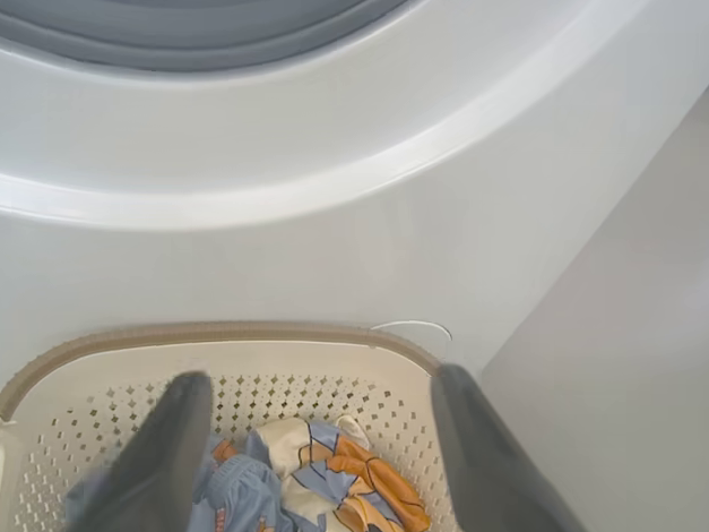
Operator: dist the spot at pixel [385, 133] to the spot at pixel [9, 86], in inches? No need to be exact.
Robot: They're about 7 in apart.
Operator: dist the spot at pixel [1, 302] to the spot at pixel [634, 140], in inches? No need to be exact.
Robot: They're about 15 in apart.
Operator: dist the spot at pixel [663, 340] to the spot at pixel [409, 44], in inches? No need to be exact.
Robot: They're about 23 in apart.
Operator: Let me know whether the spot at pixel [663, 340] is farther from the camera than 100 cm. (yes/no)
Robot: no
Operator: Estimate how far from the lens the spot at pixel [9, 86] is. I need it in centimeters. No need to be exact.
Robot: About 25 cm.
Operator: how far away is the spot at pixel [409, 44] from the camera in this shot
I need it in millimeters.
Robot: Maybe 278 mm.
